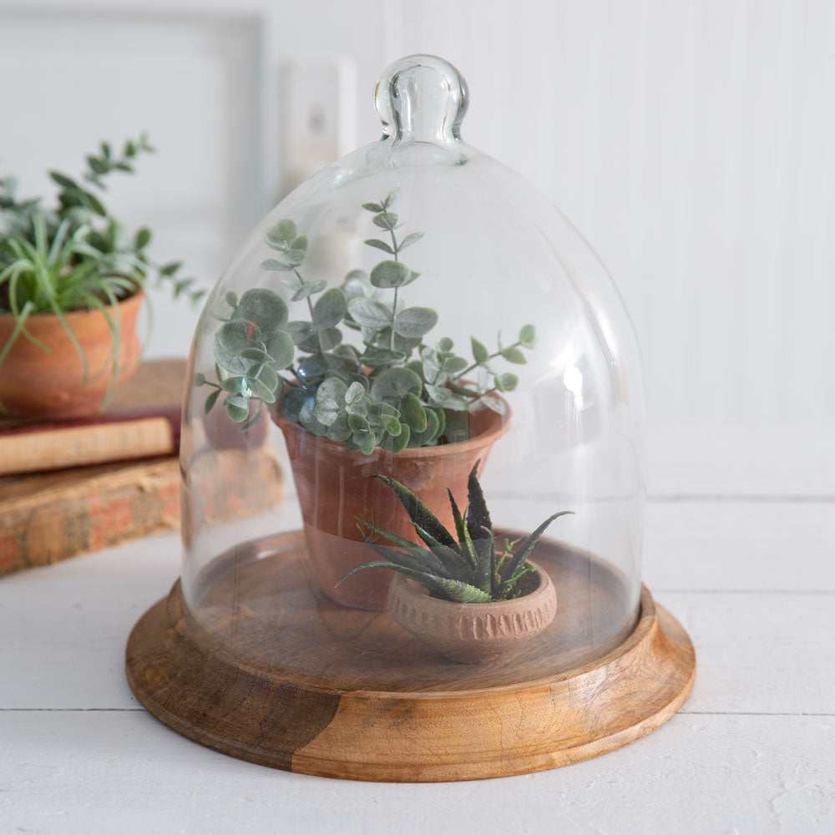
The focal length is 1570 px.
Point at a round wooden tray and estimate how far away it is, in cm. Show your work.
Location: (402, 686)
Opposite edges: (126, 661), (690, 686)
Apparent size = √((690 - 126)² + (686 - 661)²) = 565 px
Real size ≈ 26.6 cm
Distance = focal length × real size / apparent size = 1570 × 26.6 / 565 = 73.9 cm
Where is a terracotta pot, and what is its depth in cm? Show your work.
Location: (374, 501)
Opposite edges: (307, 541), (509, 416)
Apparent size = √((509 - 307)² + (541 - 416)²) = 238 px
Real size ≈ 11.7 cm
Distance = focal length × real size / apparent size = 1570 × 11.7 / 238 = 77.2 cm
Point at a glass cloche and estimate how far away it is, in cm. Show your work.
Location: (413, 477)
Opposite edges: (403, 777), (423, 56)
Apparent size = √((423 - 403)² + (777 - 56)²) = 721 px
Real size ≈ 36.4 cm
Distance = focal length × real size / apparent size = 1570 × 36.4 / 721 = 79.3 cm
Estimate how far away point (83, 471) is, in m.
1.009
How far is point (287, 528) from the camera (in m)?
0.849
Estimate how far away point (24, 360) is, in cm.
100.5
